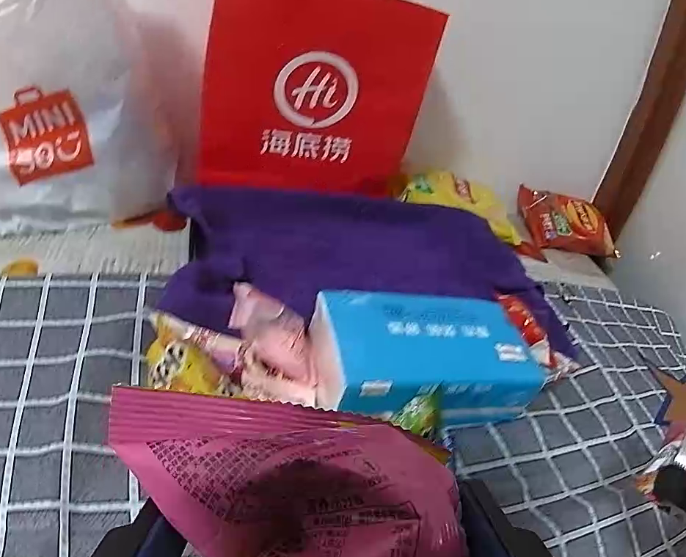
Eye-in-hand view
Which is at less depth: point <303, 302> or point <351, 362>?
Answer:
point <351, 362>
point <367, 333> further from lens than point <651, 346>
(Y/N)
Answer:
N
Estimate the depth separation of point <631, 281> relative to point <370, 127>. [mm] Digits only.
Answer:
231
